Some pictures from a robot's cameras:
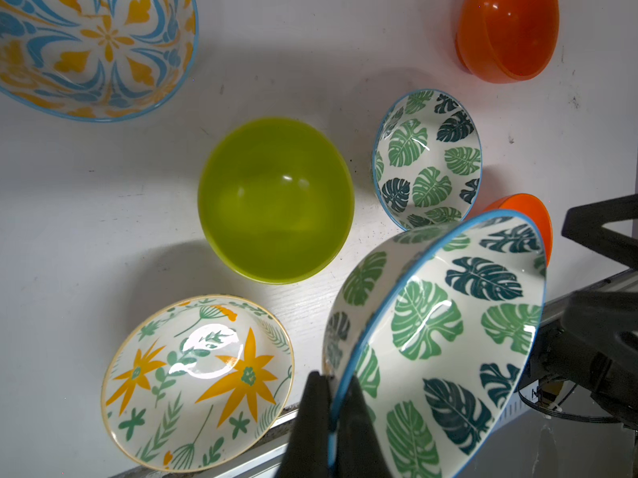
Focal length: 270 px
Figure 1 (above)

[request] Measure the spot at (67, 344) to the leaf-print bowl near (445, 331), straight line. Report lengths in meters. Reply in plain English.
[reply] Straight-line distance, the spot at (67, 344) to the leaf-print bowl near (445, 331): 0.268 meters.
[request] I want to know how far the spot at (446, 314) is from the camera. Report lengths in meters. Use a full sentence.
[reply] Measured from the camera, the spot at (446, 314) is 0.151 meters away.
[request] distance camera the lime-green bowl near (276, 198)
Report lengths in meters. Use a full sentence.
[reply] From the look of it, the lime-green bowl near (276, 198) is 0.234 meters from the camera.
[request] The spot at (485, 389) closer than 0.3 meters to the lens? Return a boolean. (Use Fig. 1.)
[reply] true
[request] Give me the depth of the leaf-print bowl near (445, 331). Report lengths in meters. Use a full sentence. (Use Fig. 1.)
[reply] From the look of it, the leaf-print bowl near (445, 331) is 0.153 meters from the camera.
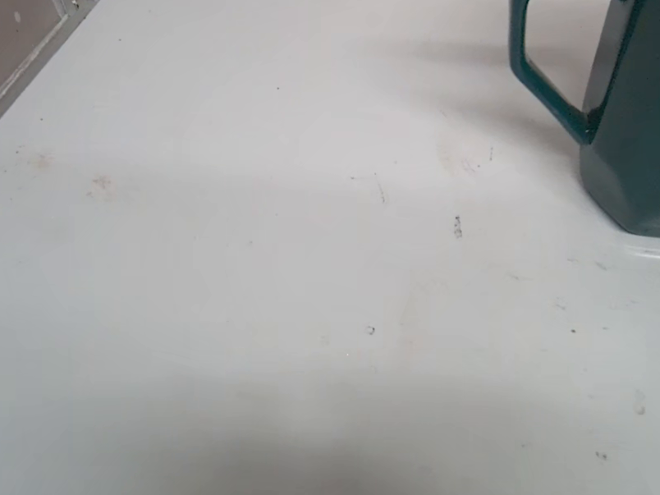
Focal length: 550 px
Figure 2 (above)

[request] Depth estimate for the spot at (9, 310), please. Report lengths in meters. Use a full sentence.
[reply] Measured from the camera, the spot at (9, 310) is 0.215 meters away.
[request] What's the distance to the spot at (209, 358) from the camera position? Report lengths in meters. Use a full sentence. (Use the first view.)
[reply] The spot at (209, 358) sits 0.241 meters from the camera.
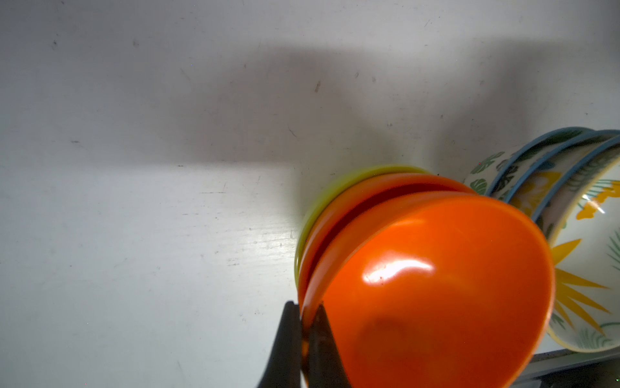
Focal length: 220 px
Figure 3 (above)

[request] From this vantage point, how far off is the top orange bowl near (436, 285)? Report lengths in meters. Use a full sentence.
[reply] The top orange bowl near (436, 285) appears at a camera distance of 0.129 meters.
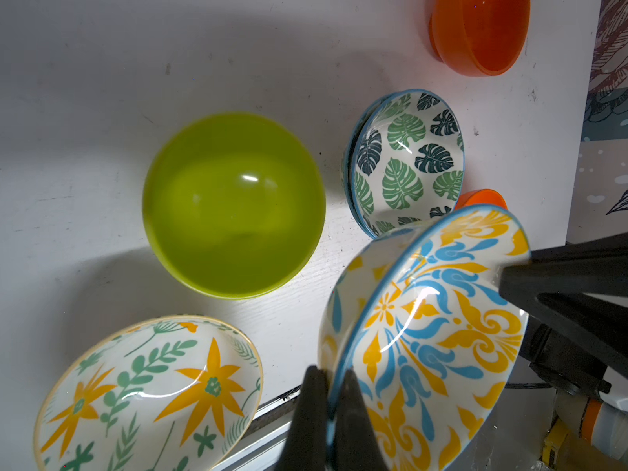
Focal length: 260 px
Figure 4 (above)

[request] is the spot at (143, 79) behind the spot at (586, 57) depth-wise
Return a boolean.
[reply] false
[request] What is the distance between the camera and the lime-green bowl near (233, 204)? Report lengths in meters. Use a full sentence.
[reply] In this image, the depth of the lime-green bowl near (233, 204) is roughly 0.211 meters.
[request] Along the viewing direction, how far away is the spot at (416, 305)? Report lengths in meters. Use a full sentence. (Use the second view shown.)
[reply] Looking through the camera, the spot at (416, 305) is about 0.205 meters away.
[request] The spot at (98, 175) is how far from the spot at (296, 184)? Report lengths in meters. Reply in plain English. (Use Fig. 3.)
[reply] Straight-line distance, the spot at (296, 184) to the spot at (98, 175): 0.134 meters.
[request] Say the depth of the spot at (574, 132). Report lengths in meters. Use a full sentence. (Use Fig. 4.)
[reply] From the look of it, the spot at (574, 132) is 0.441 meters from the camera.
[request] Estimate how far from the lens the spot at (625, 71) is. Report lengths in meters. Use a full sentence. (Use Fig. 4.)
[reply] The spot at (625, 71) appears at a camera distance of 0.431 meters.
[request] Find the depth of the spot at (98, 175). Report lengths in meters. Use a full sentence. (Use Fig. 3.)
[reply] Measured from the camera, the spot at (98, 175) is 0.145 meters away.
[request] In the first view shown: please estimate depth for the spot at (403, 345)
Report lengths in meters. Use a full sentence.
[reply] Looking through the camera, the spot at (403, 345) is about 0.155 meters away.
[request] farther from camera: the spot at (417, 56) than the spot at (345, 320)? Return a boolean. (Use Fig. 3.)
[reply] true
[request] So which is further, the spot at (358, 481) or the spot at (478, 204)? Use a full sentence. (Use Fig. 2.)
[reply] From the camera's viewpoint, the farther of the spot at (358, 481) and the spot at (478, 204) is the spot at (478, 204).
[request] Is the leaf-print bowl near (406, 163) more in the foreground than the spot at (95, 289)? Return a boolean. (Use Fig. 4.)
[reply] false
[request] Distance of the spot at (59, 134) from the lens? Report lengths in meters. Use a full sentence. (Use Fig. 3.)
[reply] Seen from the camera, the spot at (59, 134) lies at a depth of 0.135 meters.
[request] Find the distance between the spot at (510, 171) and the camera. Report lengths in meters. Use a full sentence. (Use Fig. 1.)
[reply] The estimated depth of the spot at (510, 171) from the camera is 0.332 meters.
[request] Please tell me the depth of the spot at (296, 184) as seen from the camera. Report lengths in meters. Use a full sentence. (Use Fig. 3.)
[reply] Relative to the camera, the spot at (296, 184) sits at a depth of 0.169 meters.
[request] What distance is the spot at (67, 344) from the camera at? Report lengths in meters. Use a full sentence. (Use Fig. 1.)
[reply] The estimated depth of the spot at (67, 344) from the camera is 0.213 meters.
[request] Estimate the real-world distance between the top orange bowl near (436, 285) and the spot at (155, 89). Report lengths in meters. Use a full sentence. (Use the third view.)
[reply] Taking depth into account, the top orange bowl near (436, 285) and the spot at (155, 89) are 0.207 meters apart.
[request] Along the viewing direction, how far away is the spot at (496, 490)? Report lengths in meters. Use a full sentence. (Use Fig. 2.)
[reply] From the look of it, the spot at (496, 490) is 0.166 meters from the camera.
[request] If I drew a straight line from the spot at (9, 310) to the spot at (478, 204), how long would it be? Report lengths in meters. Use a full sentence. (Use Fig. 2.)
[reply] Measured point to point, the spot at (9, 310) and the spot at (478, 204) are 0.190 meters apart.
